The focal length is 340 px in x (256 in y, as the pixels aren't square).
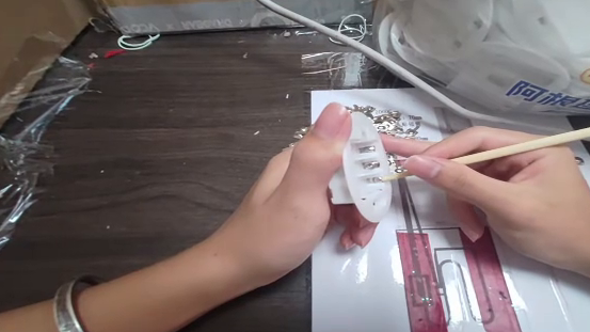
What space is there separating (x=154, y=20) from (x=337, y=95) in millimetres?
211

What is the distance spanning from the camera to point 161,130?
11.36 inches

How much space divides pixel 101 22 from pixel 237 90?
0.176 m

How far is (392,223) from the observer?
21.1cm

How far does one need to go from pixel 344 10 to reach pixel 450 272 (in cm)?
32.7

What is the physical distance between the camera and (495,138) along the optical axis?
0.155m

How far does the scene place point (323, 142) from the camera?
0.125 meters

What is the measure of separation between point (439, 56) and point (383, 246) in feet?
0.577

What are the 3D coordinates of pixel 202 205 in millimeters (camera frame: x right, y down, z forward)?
(-61, 36, 243)

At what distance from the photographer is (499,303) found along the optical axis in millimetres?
174

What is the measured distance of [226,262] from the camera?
15.7cm

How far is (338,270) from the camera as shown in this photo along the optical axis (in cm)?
19.9

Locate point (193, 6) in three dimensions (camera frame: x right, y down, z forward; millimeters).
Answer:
(-94, -202, 342)

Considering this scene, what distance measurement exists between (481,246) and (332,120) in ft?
0.500

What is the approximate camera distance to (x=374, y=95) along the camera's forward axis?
0.928 ft

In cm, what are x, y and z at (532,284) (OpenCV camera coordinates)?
(14.0, 9.3, 17.7)

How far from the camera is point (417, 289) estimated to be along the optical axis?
0.184 m
